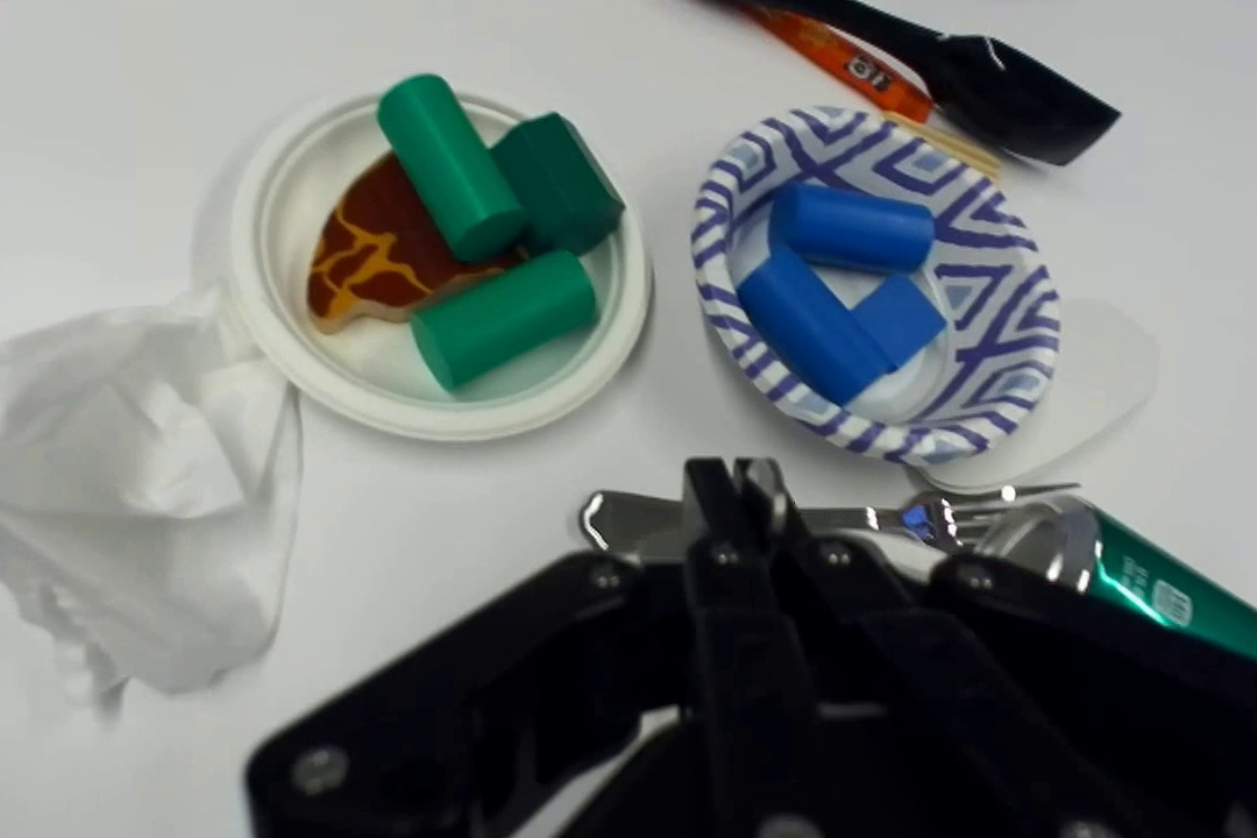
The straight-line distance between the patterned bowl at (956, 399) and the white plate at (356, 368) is 222 millimetres.
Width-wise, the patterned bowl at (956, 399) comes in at 146 millimetres.
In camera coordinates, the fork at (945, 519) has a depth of 323 millimetres.
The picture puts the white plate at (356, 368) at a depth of 293 millimetres.
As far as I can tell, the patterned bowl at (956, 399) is 325 millimetres from the camera.
